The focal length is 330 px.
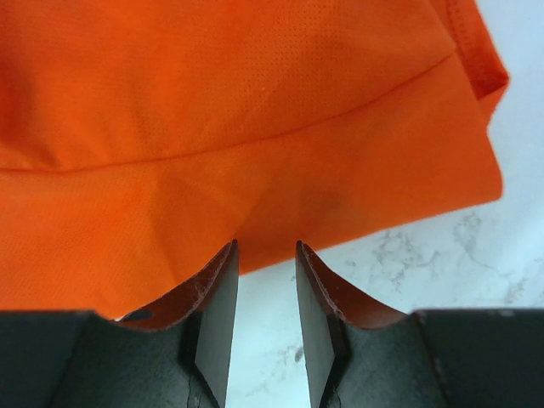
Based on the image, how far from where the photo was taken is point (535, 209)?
193 mm

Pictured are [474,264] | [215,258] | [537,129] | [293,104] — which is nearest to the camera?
[215,258]

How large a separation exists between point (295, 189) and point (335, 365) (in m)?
0.109

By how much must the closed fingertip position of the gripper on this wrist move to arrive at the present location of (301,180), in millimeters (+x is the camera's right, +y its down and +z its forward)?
(17, -32, 13)

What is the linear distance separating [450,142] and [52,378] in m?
0.173

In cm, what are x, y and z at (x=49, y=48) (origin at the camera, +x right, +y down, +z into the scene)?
(-8.4, -6.0, 12.6)

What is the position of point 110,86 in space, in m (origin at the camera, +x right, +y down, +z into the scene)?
(-0.065, -0.048, 0.134)

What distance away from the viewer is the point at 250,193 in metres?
0.162

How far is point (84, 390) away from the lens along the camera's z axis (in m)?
0.034

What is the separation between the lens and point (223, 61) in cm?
13.6

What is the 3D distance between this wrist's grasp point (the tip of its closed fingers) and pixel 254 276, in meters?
0.031

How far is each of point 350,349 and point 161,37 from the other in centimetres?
13.1

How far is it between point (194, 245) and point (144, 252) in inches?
0.93

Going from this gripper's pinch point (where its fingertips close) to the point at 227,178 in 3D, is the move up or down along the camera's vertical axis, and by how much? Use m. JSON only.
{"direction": "up", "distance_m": 0.033}

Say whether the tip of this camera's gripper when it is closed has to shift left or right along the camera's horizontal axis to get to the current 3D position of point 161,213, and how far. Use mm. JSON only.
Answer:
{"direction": "left", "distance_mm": 50}

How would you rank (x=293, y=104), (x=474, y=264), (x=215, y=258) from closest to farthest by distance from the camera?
(x=215, y=258) < (x=293, y=104) < (x=474, y=264)

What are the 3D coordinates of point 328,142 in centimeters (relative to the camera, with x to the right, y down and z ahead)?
(2.7, -2.9, 15.6)

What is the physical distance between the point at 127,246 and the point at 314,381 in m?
0.109

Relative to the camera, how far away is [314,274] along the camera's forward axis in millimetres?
103

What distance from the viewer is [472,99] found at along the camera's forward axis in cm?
15.5

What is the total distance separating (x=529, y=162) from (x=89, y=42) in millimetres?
223

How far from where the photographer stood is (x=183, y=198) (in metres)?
0.158

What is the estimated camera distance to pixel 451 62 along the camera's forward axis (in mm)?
149

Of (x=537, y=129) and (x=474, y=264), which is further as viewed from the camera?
(x=474, y=264)

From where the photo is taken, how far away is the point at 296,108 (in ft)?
0.483

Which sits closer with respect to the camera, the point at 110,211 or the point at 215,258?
the point at 215,258
